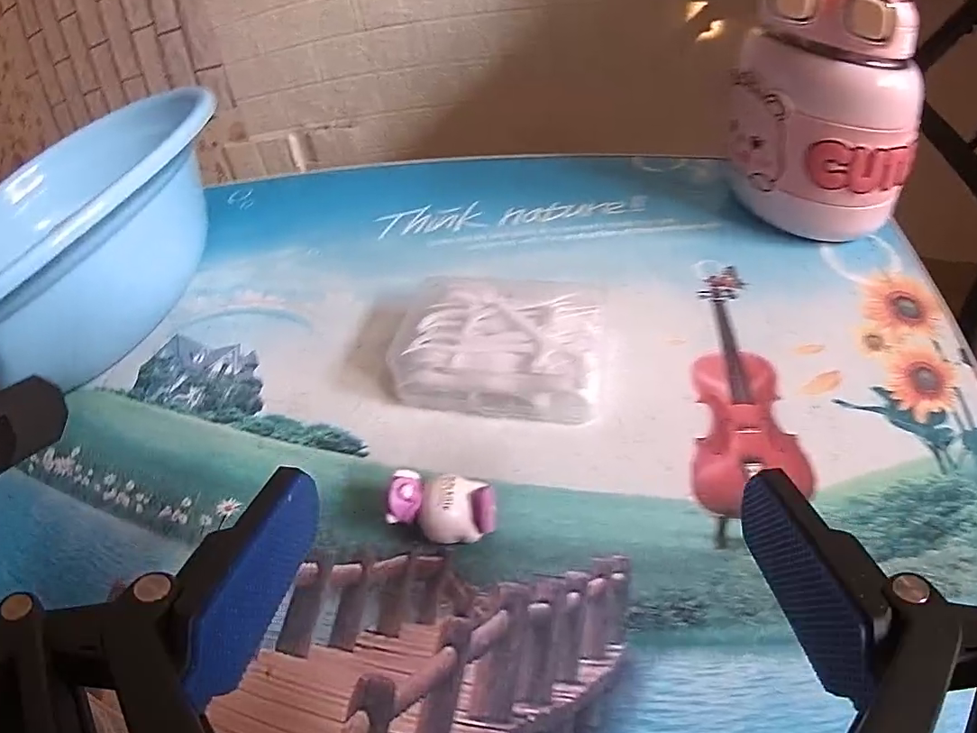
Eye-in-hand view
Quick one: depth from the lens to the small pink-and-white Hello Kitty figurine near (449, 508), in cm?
Approximately 15.9 cm.

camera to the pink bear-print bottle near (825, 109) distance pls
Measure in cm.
It's 21.4 cm away.

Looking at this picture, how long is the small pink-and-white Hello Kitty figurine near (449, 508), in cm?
Probably 3.4 cm.

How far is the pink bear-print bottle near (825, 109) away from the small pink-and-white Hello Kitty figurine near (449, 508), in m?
roughly 0.227 m

